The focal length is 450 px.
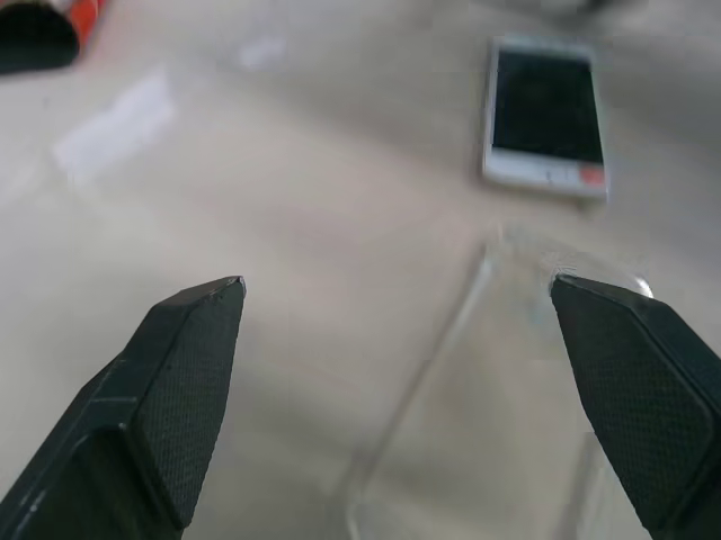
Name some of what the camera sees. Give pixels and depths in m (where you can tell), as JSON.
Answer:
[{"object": "case", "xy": [497, 371]}, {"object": "phone", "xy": [545, 119], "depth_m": 0.208}]

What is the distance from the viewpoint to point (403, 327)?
154mm

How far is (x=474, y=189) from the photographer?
0.191 m

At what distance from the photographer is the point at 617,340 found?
75mm

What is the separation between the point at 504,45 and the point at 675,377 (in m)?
0.231

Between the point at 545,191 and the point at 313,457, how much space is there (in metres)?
0.141

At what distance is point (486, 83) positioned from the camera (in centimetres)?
23.0

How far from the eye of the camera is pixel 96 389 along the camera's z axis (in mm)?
59

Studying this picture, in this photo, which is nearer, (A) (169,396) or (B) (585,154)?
(A) (169,396)

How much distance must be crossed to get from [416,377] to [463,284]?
41 millimetres

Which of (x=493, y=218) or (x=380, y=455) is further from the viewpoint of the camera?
(x=493, y=218)

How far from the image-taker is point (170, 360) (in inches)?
2.54

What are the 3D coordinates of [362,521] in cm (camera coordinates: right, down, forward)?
(0.0, 6.7, 11.8)

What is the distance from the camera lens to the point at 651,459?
0.066 meters

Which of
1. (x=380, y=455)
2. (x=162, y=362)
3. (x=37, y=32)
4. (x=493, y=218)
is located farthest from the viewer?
(x=37, y=32)

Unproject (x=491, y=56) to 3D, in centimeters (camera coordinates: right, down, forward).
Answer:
(7.1, -11.8, 24.0)

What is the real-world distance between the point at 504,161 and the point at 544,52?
9.0cm

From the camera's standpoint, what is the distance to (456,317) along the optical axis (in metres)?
0.155
